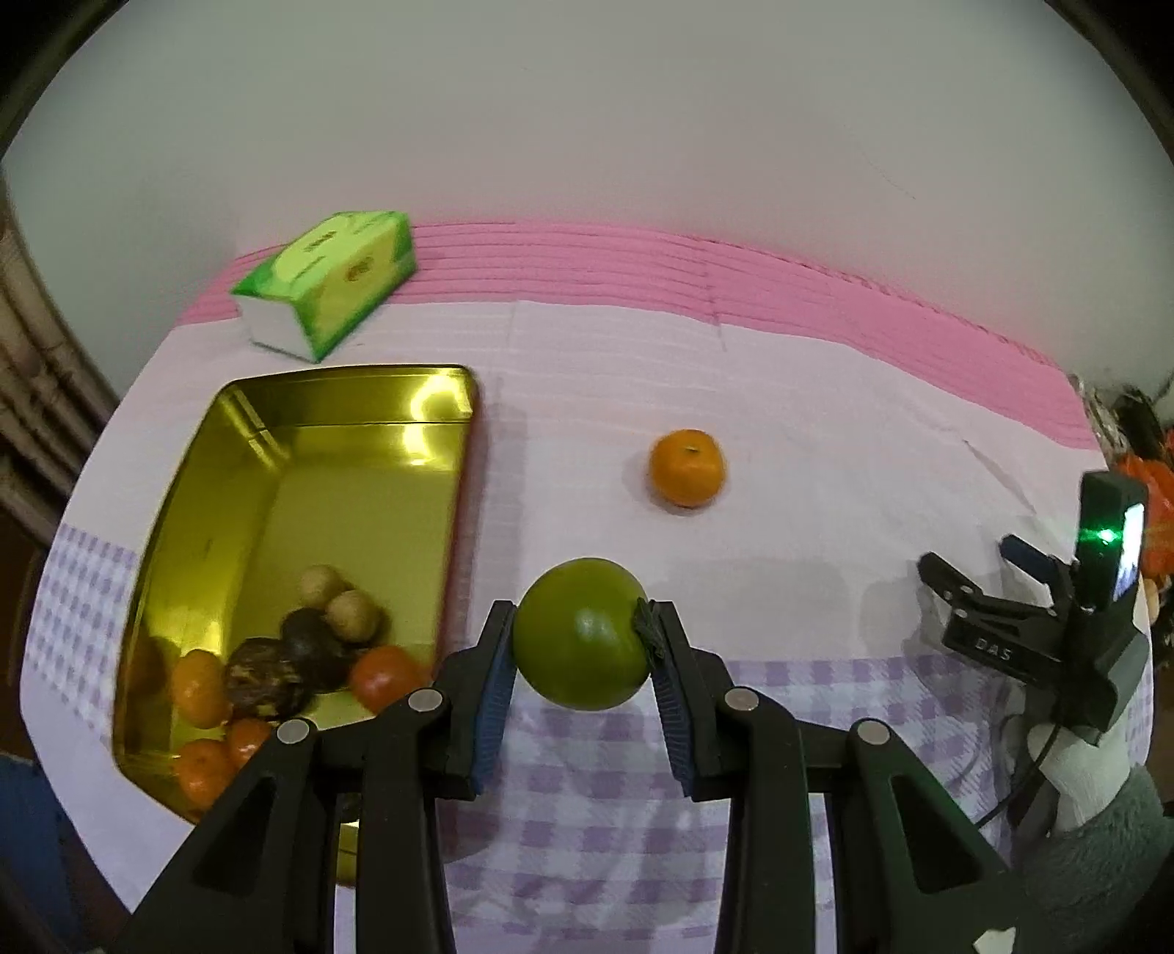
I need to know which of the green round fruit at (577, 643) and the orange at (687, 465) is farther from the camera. The orange.
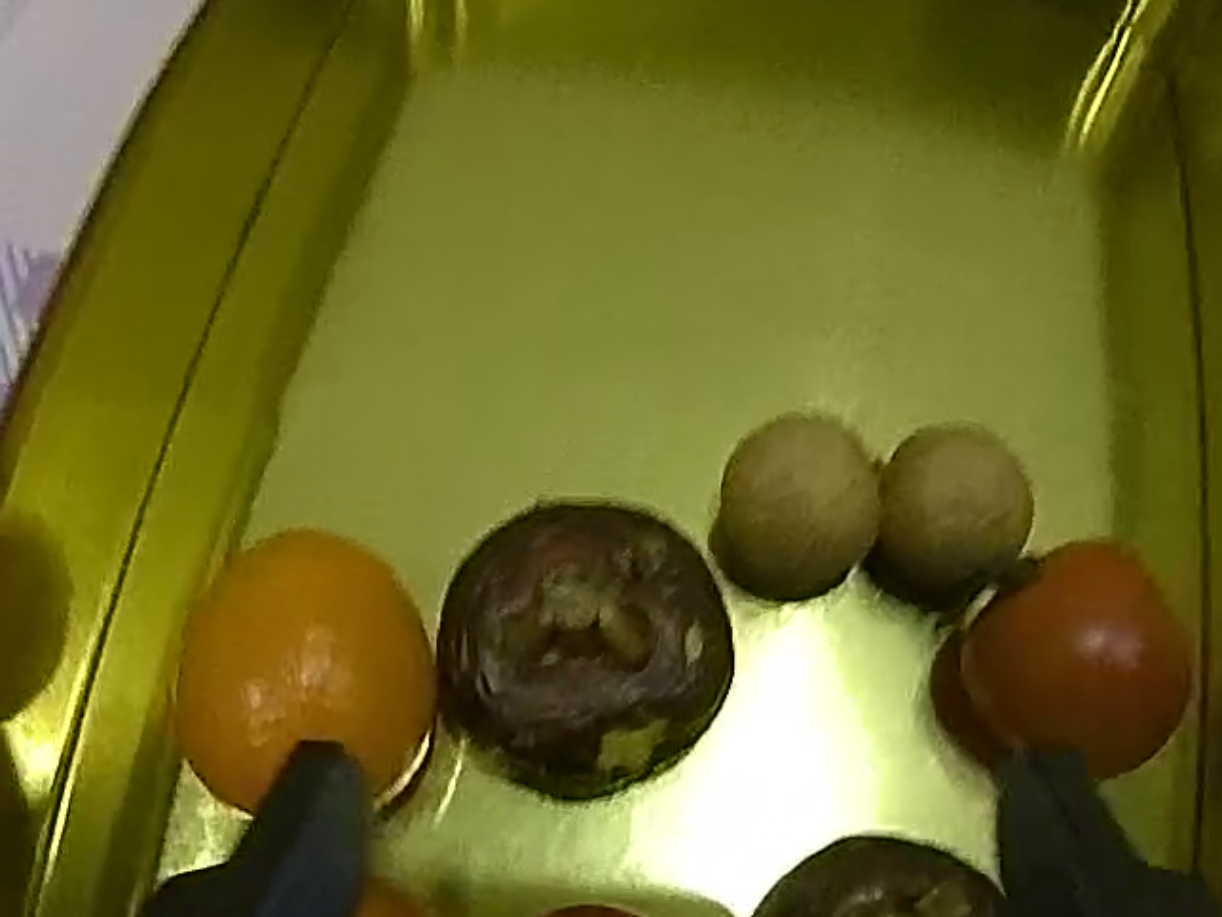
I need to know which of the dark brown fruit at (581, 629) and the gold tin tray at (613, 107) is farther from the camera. The gold tin tray.
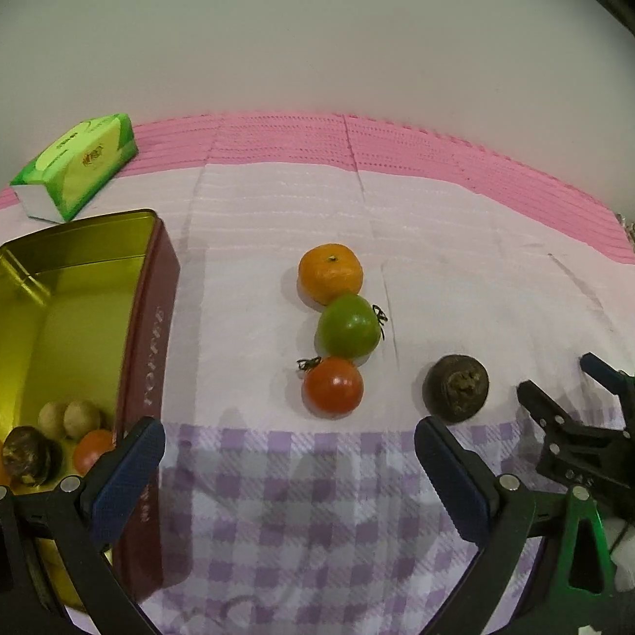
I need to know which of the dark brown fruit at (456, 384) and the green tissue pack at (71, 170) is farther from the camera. The green tissue pack.
